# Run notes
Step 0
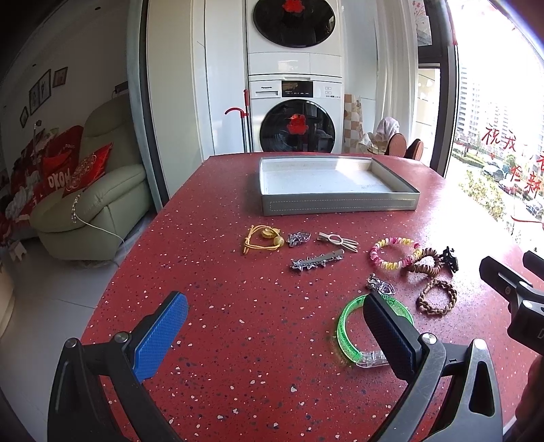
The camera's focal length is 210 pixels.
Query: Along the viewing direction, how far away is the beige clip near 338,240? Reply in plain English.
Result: From the viewpoint of this photo, the beige clip near 338,240 is 0.270 m away.
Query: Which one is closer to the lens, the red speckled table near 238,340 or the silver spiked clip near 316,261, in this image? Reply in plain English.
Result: Looking at the red speckled table near 238,340 and the silver spiked clip near 316,261, what sits nearer the lens is the red speckled table.
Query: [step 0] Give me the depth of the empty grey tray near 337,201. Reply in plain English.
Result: The empty grey tray near 337,201 lies at roughly 0.312 m from the camera.
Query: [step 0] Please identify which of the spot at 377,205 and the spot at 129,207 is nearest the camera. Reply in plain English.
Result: Between the spot at 377,205 and the spot at 129,207, the one that comes first in depth is the spot at 377,205.
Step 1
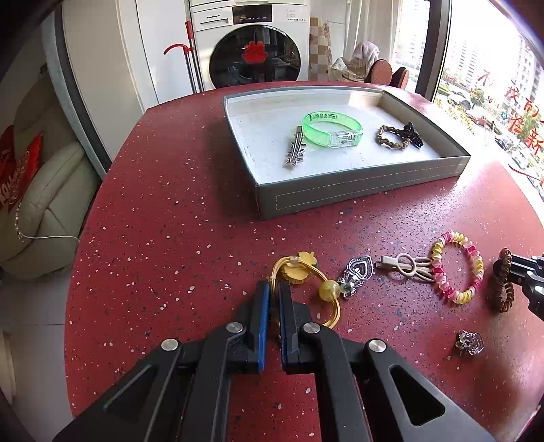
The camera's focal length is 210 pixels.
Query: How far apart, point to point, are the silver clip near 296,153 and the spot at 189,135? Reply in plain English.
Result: The silver clip near 296,153 and the spot at 189,135 are 0.160 m apart.
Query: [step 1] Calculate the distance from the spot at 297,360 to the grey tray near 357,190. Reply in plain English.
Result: The actual distance between the spot at 297,360 and the grey tray near 357,190 is close to 0.141 m.
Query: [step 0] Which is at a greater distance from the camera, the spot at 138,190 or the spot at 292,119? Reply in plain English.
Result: Comparing how far the spot at 138,190 and the spot at 292,119 are from the camera, the farther is the spot at 292,119.
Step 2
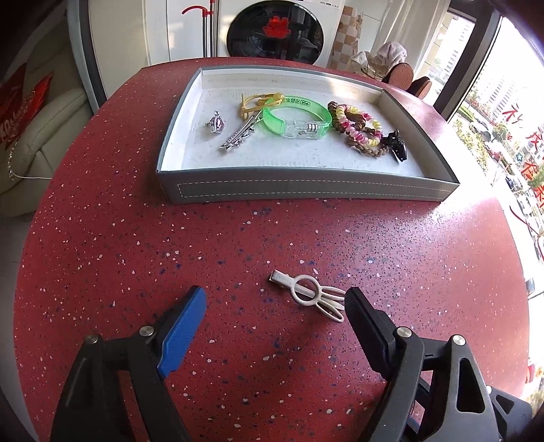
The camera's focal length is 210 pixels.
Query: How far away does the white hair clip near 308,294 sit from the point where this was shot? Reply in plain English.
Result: In this image, the depth of the white hair clip near 308,294 is roughly 0.124 m.
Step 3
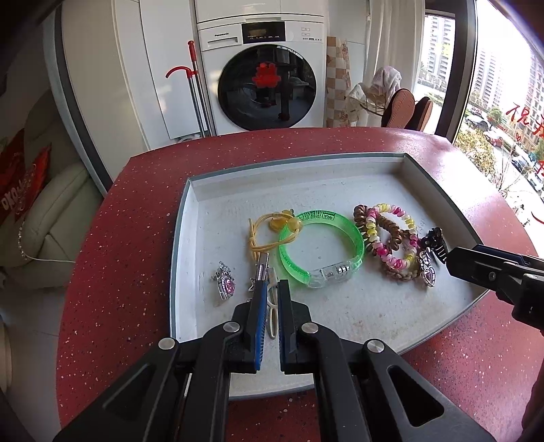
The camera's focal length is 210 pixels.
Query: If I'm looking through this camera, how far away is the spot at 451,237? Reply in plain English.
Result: The spot at 451,237 has a depth from the camera of 0.178 m.
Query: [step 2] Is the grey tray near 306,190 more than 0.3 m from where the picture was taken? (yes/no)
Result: No.
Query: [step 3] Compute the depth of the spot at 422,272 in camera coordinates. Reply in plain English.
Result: The spot at 422,272 sits 0.151 m from the camera.
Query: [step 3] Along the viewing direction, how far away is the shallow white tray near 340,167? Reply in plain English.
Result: From the lens, the shallow white tray near 340,167 is about 0.239 m away.
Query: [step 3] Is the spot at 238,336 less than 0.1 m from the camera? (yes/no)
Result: Yes.
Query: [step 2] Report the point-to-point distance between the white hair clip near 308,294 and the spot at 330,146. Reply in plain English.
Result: The distance separating the white hair clip near 308,294 and the spot at 330,146 is roughly 0.147 m.
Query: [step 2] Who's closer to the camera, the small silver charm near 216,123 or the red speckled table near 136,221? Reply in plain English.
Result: Checking the small silver charm near 216,123 against the red speckled table near 136,221, the one with less depth is the red speckled table.
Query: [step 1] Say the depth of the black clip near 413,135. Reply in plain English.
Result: The black clip near 413,135 appears at a camera distance of 0.217 m.
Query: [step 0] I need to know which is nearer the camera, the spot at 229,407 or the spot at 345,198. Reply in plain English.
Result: From the camera's viewpoint, the closer of the spot at 229,407 and the spot at 345,198 is the spot at 229,407.
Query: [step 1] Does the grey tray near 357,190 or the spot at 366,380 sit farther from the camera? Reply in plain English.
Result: Between the spot at 366,380 and the grey tray near 357,190, the one that lies farther from the camera is the grey tray near 357,190.
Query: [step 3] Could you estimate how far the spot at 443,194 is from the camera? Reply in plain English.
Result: The spot at 443,194 appears at a camera distance of 0.186 m.
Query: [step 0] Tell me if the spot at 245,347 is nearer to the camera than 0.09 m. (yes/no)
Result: No.
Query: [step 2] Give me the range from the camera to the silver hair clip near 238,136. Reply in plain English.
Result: The silver hair clip near 238,136 appears at a camera distance of 0.174 m.
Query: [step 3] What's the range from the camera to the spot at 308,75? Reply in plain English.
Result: The depth at the spot at 308,75 is 0.820 m.
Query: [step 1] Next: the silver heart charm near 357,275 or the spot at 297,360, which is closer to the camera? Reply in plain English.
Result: Between the silver heart charm near 357,275 and the spot at 297,360, the one closer to the camera is the spot at 297,360.
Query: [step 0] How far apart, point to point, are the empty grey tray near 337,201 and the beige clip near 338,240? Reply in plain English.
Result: Taking depth into account, the empty grey tray near 337,201 and the beige clip near 338,240 are 0.073 m apart.
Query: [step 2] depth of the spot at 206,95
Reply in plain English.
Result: The picture puts the spot at 206,95 at a depth of 0.221 m.
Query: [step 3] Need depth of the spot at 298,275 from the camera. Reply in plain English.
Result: The estimated depth of the spot at 298,275 from the camera is 0.159 m.
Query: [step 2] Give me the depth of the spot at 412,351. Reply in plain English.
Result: The spot at 412,351 has a depth from the camera of 0.055 m.
